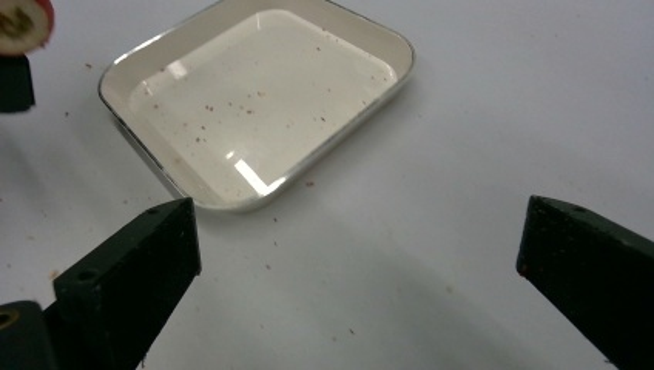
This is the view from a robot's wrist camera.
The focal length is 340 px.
Is the tray at pixel 262,99 nearer to the camera than the point at 539,187, or the other way round?
(a) the point at 539,187
(b) the tray at pixel 262,99
Answer: a
how far away is the point at 121,247 from the camera in this shot
(a) 14 cm
(b) 7 cm
Answer: b
Less than 17 cm between the lens and the point at 594,324?
(a) Yes
(b) No
Answer: a
When you look at this picture and think about how far things are from the camera, which would you say is nearer, the point at 482,295 or the point at 51,87?
(a) the point at 482,295
(b) the point at 51,87
Answer: a
distance camera the point at 244,318
(a) 63 cm
(b) 14 cm
(c) 38 cm
(d) 23 cm
Answer: b
